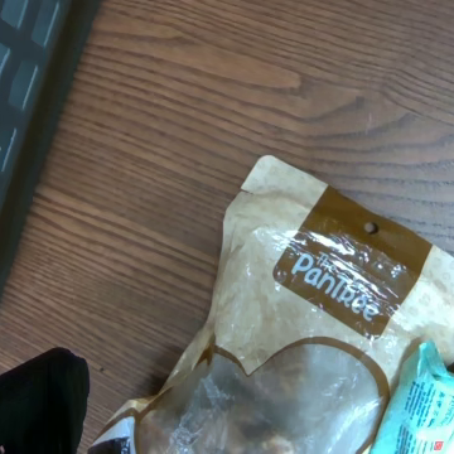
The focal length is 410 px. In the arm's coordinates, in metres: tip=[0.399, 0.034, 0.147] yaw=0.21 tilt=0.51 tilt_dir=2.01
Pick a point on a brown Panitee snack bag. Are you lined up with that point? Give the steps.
Brown Panitee snack bag: at (338, 290)
Spot straight below the gripper: (305, 300)
Offset right in the picture ≈ 0.018 m
Offset up in the picture ≈ 0.005 m
Picture right, in the arm's axes = (cos(yaw), sin(yaw)) = (cos(0.21), sin(0.21)) = (0.978, 0.208)
Picture up, in the arm's axes = (-sin(yaw), cos(yaw)) = (-0.208, 0.978)
Move = offset right × picture right + offset up × picture up = 0.018 × (0.978, 0.208) + 0.005 × (-0.208, 0.978) = (0.017, 0.009) m
Goal = tip + move = (0.399, 0.034) + (0.017, 0.009) = (0.416, 0.043) m
Distance to move = √(0.017² + 0.009²) = 0.019 m
Lined up (within 0.02 m)? 0.019 < 0.02, so yes
